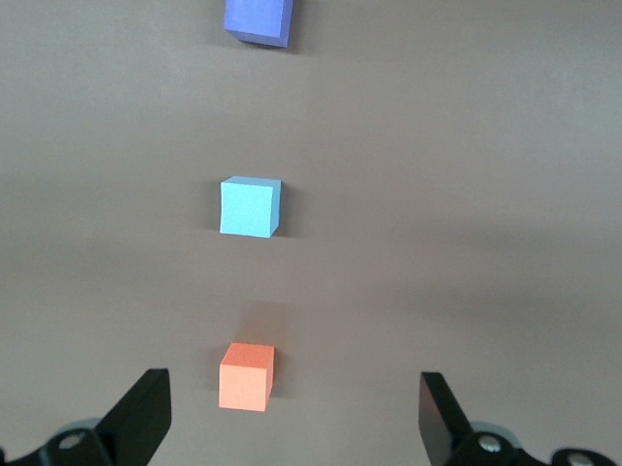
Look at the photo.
left or right from the fingertips to the orange block at (x=246, y=378)	Left.
the blue block at (x=249, y=206) lateral displacement from the gripper axis	Left 7.4 cm.
jaw tip to the purple block at (x=259, y=6) distance	39.8 cm.
forward gripper travel left to the orange block at (x=246, y=378)	36.2 cm.
the blue block at (x=249, y=206) vertical displacement from end effector boresight, wrist camera	Up 4.5 cm.
